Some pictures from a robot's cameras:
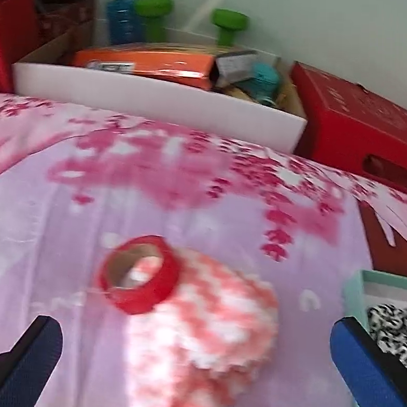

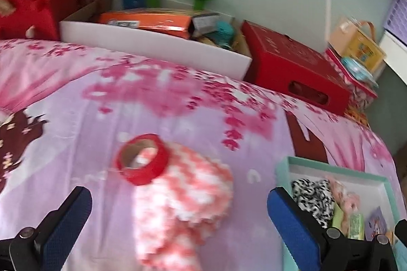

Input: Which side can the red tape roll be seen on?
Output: left
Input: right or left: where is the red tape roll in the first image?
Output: left
